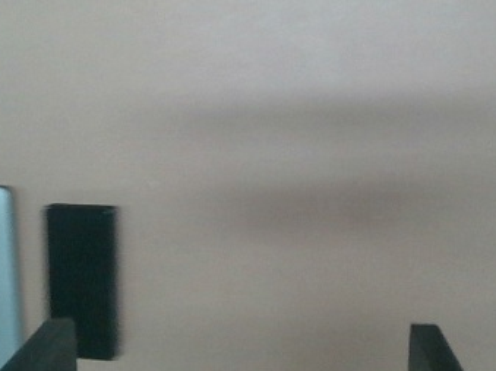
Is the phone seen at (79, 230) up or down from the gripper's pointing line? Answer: down
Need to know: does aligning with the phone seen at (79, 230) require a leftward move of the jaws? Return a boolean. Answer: true
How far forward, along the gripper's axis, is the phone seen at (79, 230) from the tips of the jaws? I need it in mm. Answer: 382 mm
